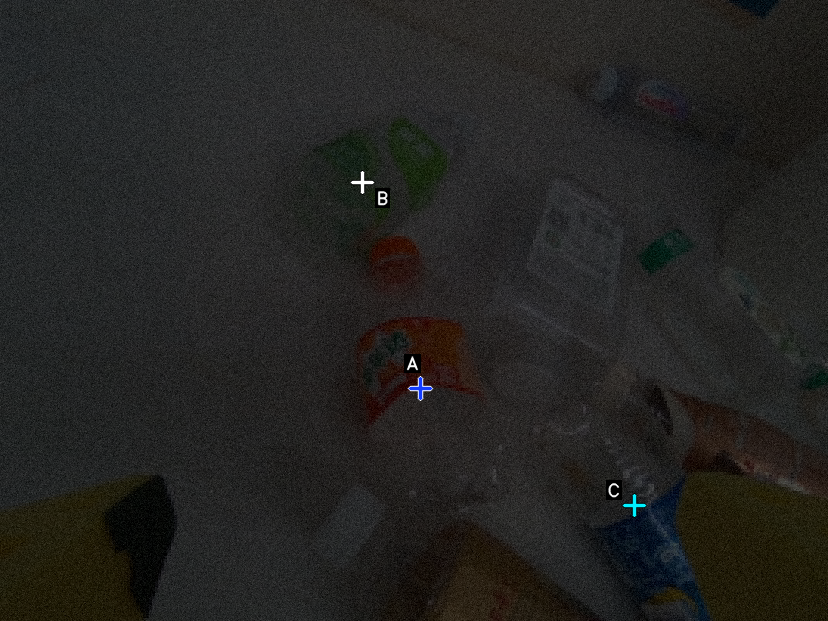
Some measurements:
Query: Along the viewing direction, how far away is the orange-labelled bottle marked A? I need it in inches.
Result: 8.8 in
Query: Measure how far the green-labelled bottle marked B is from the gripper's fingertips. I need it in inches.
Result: 8.3 in
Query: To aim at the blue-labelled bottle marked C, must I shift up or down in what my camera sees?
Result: down
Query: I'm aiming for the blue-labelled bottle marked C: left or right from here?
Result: right
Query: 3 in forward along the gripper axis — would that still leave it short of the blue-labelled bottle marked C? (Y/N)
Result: Y
